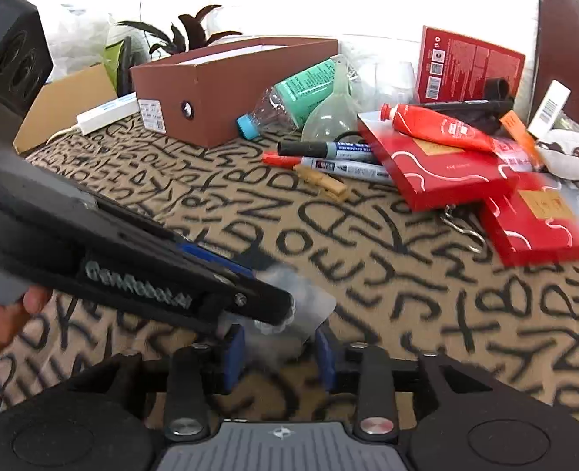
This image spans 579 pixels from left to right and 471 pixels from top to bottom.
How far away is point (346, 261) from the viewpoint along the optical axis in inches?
8.27

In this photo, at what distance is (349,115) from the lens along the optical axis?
32.6cm

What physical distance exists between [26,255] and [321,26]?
568 mm

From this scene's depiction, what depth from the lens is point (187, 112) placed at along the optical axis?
36.7 cm

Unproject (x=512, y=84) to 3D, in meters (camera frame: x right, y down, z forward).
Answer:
(0.276, -0.192, 0.303)

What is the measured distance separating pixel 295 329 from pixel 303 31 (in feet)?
1.775

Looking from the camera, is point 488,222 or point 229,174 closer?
point 488,222

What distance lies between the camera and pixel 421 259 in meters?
0.207

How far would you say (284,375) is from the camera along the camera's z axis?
14.9cm

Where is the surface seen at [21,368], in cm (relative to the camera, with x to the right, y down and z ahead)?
(-17.7, 8.4, 14.6)

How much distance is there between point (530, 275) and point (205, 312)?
21.7 centimetres

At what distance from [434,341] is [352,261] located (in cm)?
7.5

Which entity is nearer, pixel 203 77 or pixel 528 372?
pixel 528 372

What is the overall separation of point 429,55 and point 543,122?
0.504 ft

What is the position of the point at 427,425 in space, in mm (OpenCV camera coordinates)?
(28, 37, 52)

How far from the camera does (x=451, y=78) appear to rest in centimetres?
32.7

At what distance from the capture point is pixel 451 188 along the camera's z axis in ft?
0.702

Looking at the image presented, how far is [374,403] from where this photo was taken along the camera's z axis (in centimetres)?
6.3

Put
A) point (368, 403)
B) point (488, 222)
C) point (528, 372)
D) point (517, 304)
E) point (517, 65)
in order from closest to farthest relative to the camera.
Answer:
point (368, 403), point (528, 372), point (517, 304), point (488, 222), point (517, 65)

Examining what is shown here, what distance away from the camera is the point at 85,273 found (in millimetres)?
71

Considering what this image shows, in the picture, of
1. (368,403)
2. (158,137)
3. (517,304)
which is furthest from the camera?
(158,137)

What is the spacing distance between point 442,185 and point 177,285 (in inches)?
7.63

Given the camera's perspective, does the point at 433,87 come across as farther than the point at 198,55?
No
